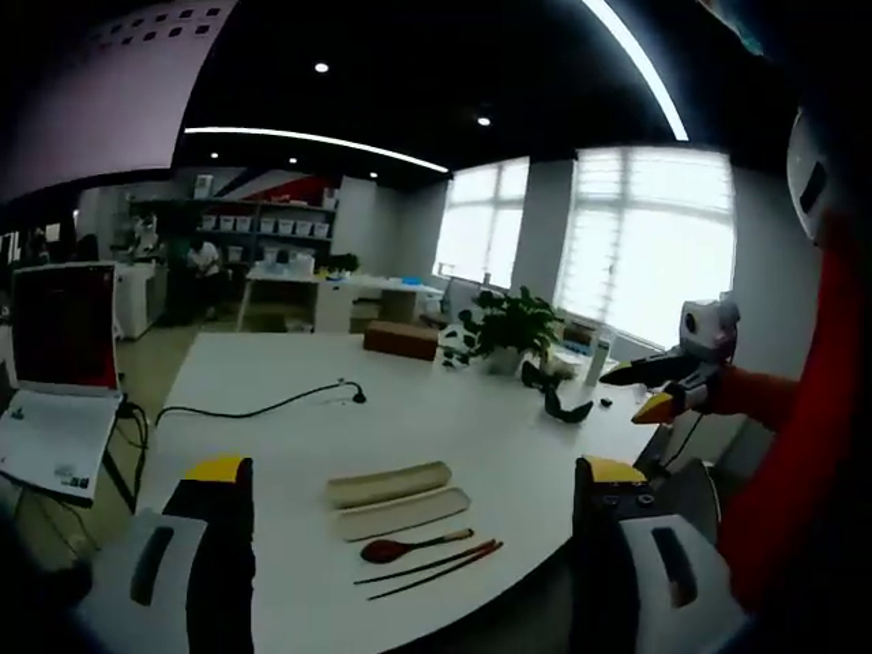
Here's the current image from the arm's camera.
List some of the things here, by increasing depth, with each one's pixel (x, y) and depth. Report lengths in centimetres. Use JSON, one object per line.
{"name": "brown wooden spoon", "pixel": [378, 551], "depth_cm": 32.0}
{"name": "green potted plant", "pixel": [508, 327], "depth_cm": 112.3}
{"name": "brown box", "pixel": [410, 341], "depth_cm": 116.1}
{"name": "green potted plant", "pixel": [337, 266], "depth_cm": 344.4}
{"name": "white storage bin", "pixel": [235, 254], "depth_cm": 427.8}
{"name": "white storage bin", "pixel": [267, 225], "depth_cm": 472.3}
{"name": "white storage bin", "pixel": [270, 256], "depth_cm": 475.8}
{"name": "white storage bin", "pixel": [303, 228], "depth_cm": 507.8}
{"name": "white storage bin", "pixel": [330, 196], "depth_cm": 522.9}

